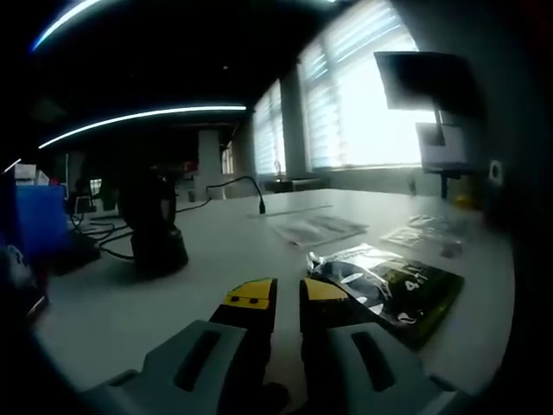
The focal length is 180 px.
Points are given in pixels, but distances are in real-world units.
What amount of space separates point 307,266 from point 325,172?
6.319ft

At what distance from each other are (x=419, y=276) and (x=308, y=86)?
2.511 metres

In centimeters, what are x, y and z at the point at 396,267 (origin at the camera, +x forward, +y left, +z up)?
(15.7, -12.1, -7.0)

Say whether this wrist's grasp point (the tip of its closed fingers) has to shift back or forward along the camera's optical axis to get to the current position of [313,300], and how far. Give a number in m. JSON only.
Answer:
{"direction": "back", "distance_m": 0.038}

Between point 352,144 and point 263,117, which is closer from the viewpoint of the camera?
point 352,144

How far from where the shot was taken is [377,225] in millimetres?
377

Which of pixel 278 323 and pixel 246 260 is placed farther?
pixel 246 260

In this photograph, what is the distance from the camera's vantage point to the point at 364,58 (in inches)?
47.46

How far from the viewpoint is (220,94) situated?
3028 mm

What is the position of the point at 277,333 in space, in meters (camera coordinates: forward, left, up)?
(0.113, 0.003, -0.100)

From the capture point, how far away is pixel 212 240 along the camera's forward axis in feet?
1.233

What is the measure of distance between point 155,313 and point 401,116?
1626 millimetres

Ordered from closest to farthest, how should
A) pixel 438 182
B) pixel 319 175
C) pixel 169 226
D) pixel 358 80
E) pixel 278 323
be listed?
pixel 278 323
pixel 169 226
pixel 438 182
pixel 358 80
pixel 319 175

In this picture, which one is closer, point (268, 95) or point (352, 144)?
point (352, 144)

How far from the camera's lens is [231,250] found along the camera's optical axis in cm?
31.2

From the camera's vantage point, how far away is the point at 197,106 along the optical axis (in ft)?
10.159

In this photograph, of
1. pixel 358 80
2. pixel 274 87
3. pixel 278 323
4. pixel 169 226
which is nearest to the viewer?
pixel 278 323

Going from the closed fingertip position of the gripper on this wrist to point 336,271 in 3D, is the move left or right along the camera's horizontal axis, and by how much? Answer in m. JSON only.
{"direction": "right", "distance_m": 0.061}

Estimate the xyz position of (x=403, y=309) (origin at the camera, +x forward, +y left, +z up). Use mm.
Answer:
(99, -94, -83)

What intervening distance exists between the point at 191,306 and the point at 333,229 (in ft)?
1.070

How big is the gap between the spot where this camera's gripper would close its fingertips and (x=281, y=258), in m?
0.145

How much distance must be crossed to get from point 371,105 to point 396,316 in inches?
67.43

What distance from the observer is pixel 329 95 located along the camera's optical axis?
177.3 cm

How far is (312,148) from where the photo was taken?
87.62 inches

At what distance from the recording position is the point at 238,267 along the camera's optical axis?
238 mm

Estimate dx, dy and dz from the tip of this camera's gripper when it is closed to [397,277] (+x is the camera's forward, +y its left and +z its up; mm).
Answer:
(14, -113, -22)

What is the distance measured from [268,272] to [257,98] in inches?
159.29
